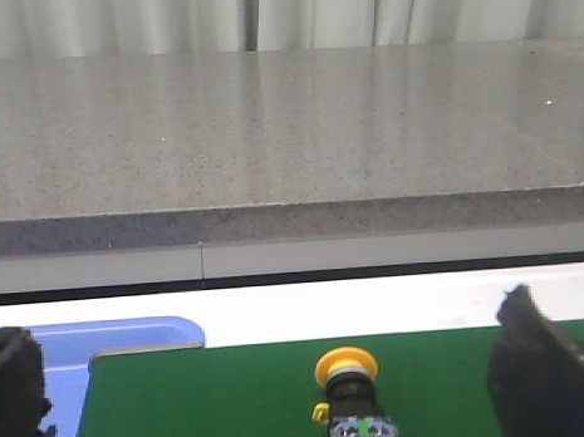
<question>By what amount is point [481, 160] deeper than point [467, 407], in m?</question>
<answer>0.282 meters</answer>
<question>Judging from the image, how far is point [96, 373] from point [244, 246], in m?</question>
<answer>0.226 meters</answer>
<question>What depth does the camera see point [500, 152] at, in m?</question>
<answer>0.690 meters</answer>
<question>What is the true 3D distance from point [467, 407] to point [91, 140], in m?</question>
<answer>0.539 meters</answer>
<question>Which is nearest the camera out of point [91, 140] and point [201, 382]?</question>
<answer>point [201, 382]</answer>
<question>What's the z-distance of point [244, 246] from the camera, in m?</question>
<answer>0.608 meters</answer>
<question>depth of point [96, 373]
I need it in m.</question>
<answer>0.413 meters</answer>
